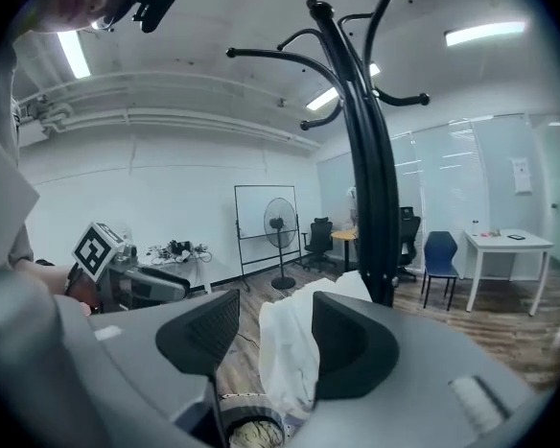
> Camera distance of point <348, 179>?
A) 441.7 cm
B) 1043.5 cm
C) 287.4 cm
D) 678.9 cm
C)
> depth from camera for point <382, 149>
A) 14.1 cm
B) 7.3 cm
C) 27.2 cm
A)
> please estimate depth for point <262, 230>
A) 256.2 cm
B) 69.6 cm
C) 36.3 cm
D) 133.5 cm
A)
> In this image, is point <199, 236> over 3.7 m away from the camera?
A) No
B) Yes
A)
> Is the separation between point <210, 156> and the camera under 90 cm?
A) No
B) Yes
A)
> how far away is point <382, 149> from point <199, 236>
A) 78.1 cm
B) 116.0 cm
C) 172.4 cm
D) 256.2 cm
D)
